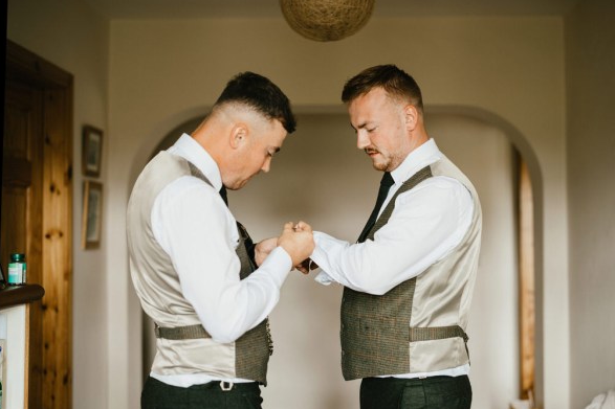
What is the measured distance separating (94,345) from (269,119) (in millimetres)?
2448

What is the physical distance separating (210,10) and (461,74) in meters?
1.47

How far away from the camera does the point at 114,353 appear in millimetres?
3756

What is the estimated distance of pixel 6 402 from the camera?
5.16 feet

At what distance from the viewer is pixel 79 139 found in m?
3.40

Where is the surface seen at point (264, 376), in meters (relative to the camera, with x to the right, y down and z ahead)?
(-0.10, 0.41, 1.56)

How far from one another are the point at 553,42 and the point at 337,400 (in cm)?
280

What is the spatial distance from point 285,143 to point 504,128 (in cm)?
160

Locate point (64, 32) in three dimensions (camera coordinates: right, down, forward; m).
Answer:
(-1.19, -0.84, 3.23)

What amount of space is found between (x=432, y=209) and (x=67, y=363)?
224 cm

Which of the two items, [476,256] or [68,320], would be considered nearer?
[476,256]

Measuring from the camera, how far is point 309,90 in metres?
3.79

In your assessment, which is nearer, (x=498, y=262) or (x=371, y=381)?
(x=371, y=381)

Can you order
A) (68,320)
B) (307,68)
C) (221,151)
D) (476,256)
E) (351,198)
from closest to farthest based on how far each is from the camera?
(221,151), (476,256), (68,320), (307,68), (351,198)

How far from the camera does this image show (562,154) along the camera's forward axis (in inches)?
148

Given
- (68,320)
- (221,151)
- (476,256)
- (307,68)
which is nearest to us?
(221,151)

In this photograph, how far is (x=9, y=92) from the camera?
2953 millimetres

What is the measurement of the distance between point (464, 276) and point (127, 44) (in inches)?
108

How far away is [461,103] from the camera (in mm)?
3782

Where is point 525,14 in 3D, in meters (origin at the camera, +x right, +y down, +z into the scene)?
(1.23, -1.07, 3.73)

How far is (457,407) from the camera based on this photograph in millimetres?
1789

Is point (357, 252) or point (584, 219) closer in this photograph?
point (357, 252)

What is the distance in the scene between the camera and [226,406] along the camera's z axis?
4.84ft
